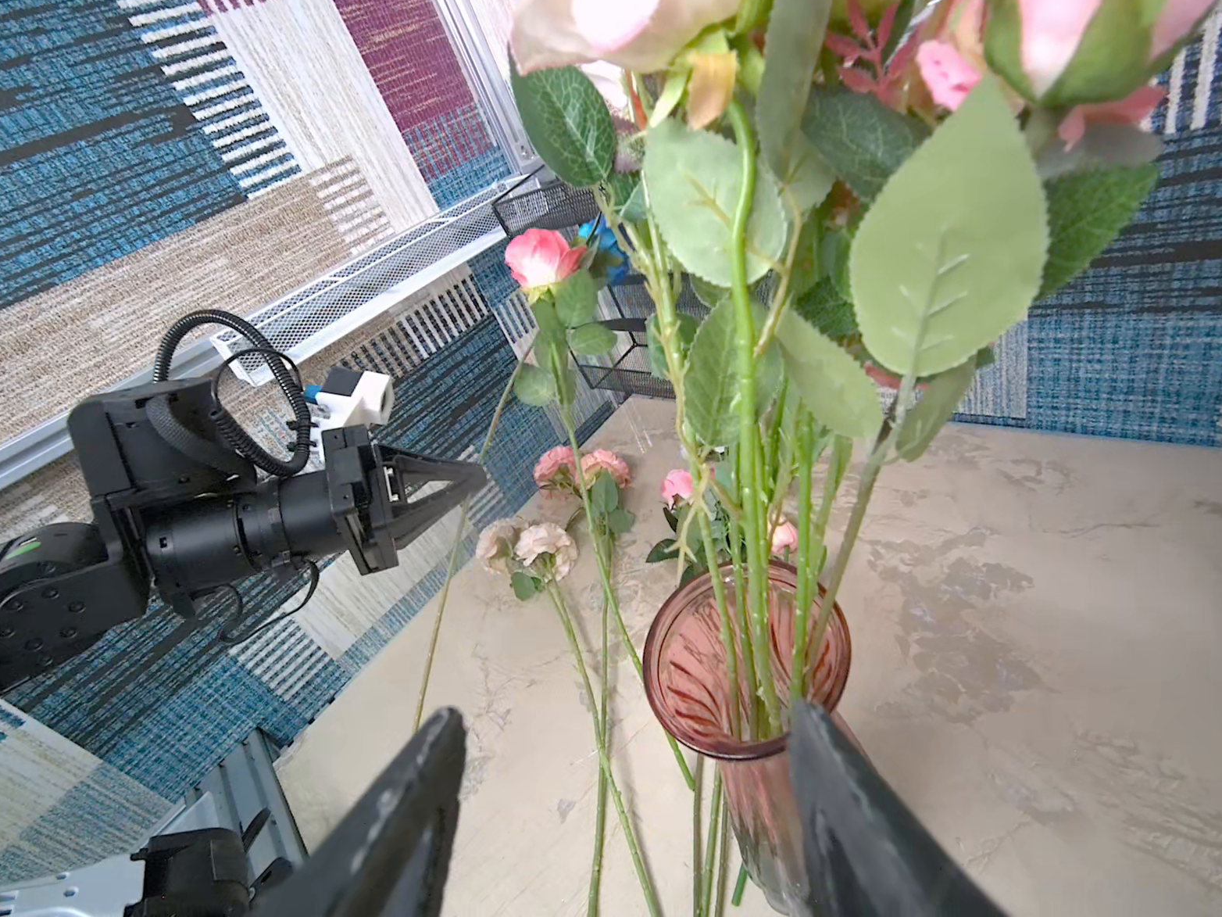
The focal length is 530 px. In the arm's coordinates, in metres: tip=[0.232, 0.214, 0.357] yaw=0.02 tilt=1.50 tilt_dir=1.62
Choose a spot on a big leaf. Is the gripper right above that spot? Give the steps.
Big leaf: at (951, 241)
Spot straight below the gripper: below the image
Offset right in the image ≈ 0.098 m
Offset up in the image ≈ 0.079 m
Image right, in the arm's axes = (cos(yaw), sin(yaw)) = (cos(0.02), sin(0.02)) = (1.000, 0.020)
Image up, in the arm's axes = (-sin(yaw), cos(yaw)) = (-0.020, 1.000)
Move = offset right × image right + offset up × image up = 0.098 × (1.000, 0.020) + 0.079 × (-0.020, 1.000) = (0.096, 0.081) m
New position = tip + move = (0.232, 0.214) + (0.096, 0.081) = (0.328, 0.295) m
Length of the move = √(0.096² + 0.081²) = 0.126 m
Lined up (within 0.02 m)? 0.126 ≥ 0.02, so no
